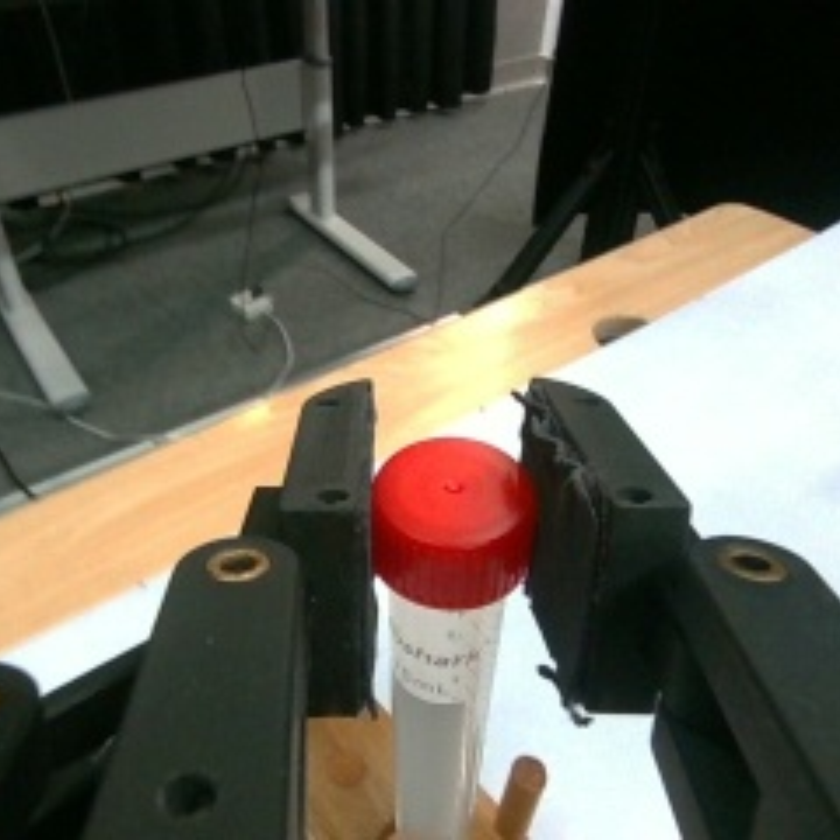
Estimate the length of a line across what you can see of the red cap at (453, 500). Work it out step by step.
Real span ≈ 2.1 cm
Endpoints: (453, 439), (453, 607)
Span in pixels = 607 - 439 = 168 px
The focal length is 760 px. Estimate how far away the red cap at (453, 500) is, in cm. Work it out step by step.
Depth = focal length * real span / span in pixels = 760 * 2.1 / 168 = 9.5 cm
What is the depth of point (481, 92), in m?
2.609
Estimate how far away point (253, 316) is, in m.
1.590
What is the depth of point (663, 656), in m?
0.074
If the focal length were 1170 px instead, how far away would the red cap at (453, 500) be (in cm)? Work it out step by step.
Depth = focal length * real span / span in pixels = 1170 * 2.1 / 168 = 14.6 cm
